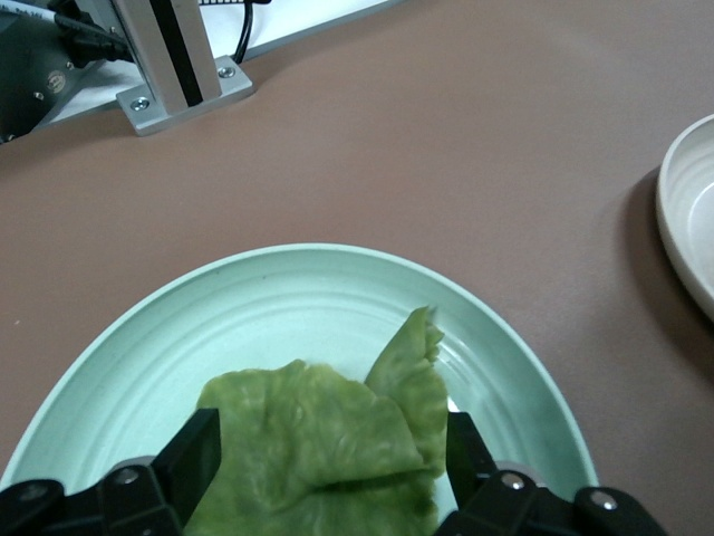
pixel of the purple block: No purple block in this image
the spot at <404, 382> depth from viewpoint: 172 mm
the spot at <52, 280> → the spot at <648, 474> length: 283 mm
